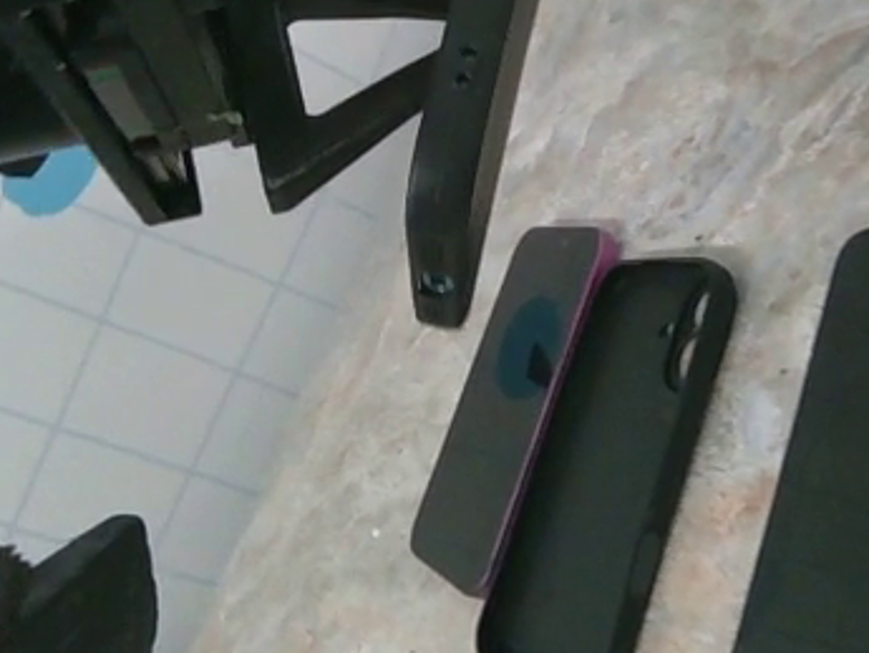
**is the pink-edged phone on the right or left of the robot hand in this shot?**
Right.

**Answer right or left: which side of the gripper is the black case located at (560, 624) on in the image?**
Right.

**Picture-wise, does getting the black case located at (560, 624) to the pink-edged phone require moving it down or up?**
Up.

